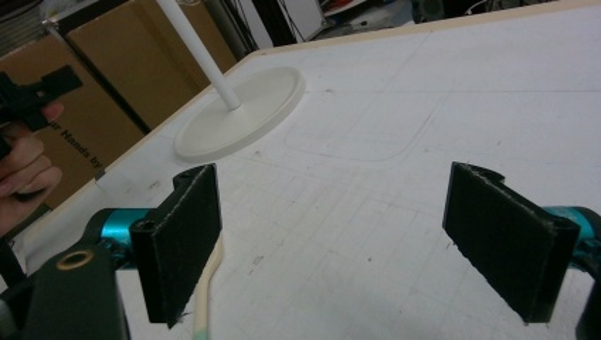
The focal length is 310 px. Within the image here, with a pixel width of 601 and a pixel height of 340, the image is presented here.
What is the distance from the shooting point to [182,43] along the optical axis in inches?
72.53

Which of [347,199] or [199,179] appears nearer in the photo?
[199,179]

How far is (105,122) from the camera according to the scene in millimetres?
1705

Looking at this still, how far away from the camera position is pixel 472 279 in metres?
0.153

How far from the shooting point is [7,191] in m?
0.311

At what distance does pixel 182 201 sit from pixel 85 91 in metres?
1.944

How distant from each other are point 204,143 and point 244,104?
85 mm

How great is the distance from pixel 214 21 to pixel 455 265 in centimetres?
214.9

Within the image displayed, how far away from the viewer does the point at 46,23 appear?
5.276 feet

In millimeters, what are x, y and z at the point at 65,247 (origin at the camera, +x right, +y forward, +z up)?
(-293, 381, -97)

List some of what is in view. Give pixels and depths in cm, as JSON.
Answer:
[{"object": "carton", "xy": [85, 142], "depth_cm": 167.0}]

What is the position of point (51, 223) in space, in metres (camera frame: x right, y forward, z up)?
(-0.374, 0.459, -0.081)

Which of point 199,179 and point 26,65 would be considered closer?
point 199,179

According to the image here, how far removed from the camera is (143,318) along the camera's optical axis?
0.231 metres

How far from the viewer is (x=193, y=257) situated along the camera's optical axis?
0.082 metres

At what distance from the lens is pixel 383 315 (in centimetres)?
15.9

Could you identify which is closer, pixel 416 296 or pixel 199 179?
pixel 199 179

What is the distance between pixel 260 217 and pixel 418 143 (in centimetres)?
14.1
